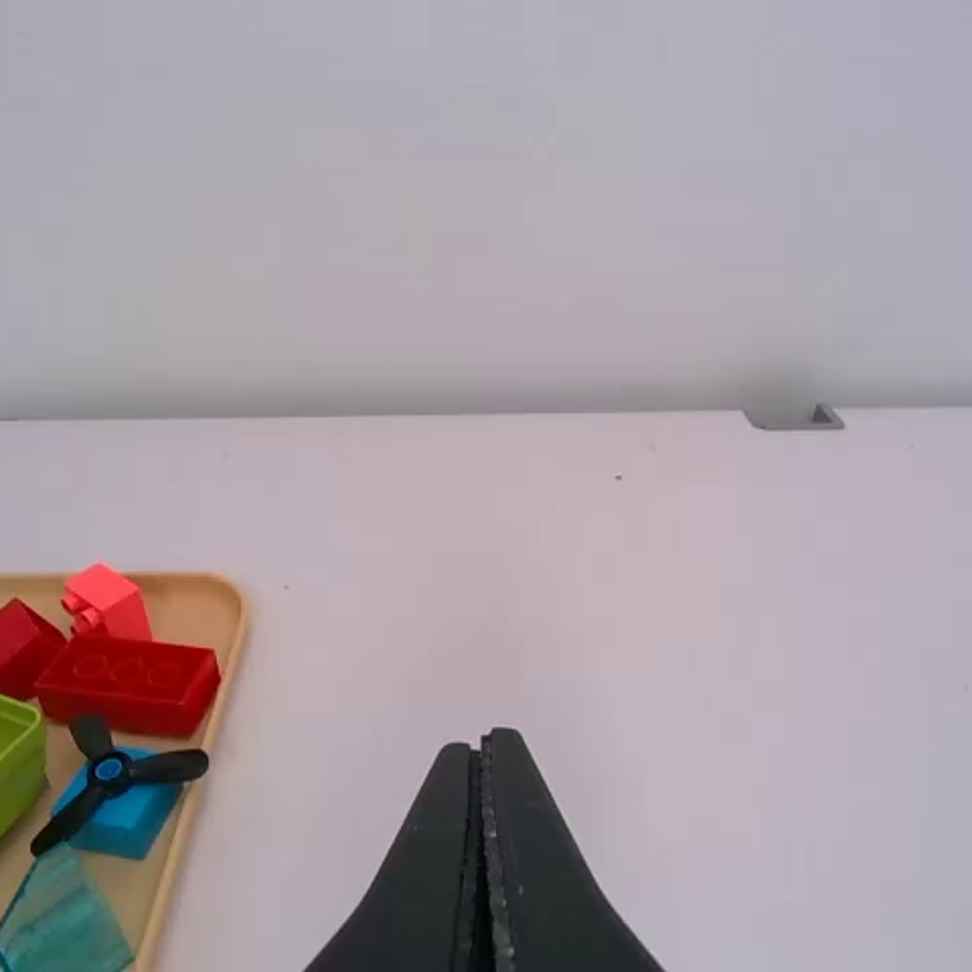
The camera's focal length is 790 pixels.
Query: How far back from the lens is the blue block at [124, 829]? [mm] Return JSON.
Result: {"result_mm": 272}
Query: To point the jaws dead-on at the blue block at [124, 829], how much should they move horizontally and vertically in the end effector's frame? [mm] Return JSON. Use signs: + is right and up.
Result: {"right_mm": -123, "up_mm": -151}
